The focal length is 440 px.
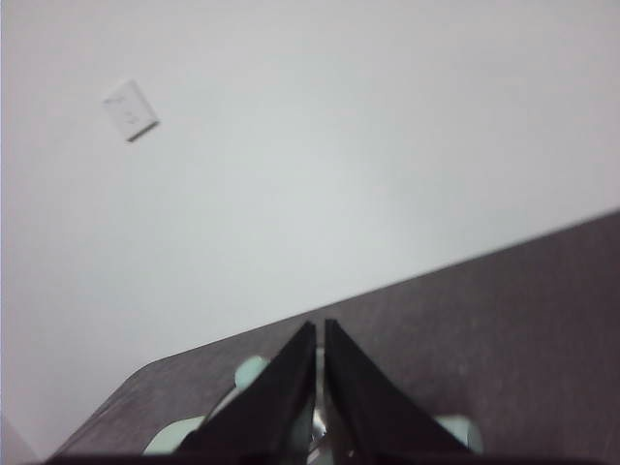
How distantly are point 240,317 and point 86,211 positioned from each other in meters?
0.40

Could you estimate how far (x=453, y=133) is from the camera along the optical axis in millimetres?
691

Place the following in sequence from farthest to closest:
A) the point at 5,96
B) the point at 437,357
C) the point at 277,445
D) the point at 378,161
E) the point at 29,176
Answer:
the point at 29,176, the point at 5,96, the point at 378,161, the point at 437,357, the point at 277,445

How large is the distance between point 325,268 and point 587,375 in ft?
1.64

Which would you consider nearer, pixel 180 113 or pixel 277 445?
pixel 277 445

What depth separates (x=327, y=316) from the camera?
0.84 metres

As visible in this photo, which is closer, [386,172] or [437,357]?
[437,357]

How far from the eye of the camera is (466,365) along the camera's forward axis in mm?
521

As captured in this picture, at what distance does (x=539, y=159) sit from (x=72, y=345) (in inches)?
44.77

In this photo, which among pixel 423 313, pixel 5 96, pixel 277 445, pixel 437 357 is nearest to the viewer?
pixel 277 445

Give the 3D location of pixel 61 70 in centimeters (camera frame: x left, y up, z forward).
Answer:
(48.6, 30.5, 83.1)

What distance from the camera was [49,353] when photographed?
3.807 feet

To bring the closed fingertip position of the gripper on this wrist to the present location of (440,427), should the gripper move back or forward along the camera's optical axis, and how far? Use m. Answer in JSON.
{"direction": "back", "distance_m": 0.050}

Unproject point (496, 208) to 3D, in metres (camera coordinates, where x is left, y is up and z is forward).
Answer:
(-0.293, 0.036, 0.718)

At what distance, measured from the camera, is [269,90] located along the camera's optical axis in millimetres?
747

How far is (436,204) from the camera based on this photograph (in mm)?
744

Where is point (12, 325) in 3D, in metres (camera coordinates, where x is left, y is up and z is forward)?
(0.811, -0.253, 1.162)

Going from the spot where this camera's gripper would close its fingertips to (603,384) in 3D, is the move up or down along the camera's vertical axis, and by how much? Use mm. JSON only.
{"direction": "down", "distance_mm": 113}

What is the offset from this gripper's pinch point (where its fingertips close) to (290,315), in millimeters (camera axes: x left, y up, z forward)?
(59, -148, 796)

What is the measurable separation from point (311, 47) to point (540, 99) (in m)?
0.35

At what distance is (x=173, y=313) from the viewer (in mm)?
994

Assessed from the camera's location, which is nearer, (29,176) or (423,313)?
(423,313)

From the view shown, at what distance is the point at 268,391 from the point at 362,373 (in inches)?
0.77

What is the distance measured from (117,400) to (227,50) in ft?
2.56

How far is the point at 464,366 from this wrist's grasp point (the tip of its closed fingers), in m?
0.45

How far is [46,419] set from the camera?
129.3 cm

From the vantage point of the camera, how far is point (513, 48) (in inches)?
24.55
